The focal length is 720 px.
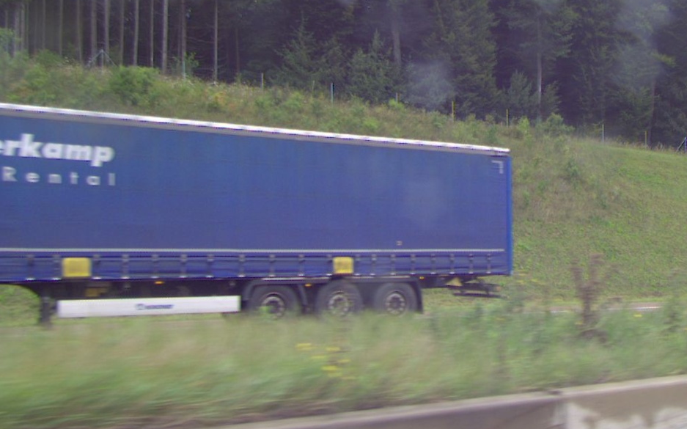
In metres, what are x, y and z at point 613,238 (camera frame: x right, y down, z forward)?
(14.40, 1.21, 36.98)

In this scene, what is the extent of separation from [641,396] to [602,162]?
51.4 meters

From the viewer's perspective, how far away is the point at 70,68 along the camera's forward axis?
4250 cm

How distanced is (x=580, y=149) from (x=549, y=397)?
53.1 m

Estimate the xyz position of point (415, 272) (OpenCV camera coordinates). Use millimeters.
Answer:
(1609, 1240, 15938)

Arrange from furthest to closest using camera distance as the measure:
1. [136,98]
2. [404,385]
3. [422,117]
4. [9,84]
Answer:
[422,117] > [136,98] > [9,84] > [404,385]

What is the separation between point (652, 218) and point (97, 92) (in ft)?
107

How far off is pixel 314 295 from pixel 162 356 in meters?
11.7

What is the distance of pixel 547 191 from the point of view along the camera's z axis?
17.4m

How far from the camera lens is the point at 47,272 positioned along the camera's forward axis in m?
13.2

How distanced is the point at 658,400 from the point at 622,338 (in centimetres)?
87

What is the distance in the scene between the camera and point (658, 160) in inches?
2170

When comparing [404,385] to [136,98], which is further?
[136,98]

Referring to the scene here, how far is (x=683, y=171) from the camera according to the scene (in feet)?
176

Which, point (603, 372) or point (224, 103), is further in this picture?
point (224, 103)

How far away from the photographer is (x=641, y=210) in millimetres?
42699

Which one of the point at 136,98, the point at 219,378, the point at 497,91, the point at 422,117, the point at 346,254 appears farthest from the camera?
the point at 497,91

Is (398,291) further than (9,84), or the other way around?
(9,84)

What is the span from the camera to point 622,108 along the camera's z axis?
65.6m

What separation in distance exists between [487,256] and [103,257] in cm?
817

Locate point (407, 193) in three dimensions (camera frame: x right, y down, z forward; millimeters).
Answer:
(1434, -441, 15923)

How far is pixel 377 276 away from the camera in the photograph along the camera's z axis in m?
15.5

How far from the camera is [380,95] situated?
58.0 m
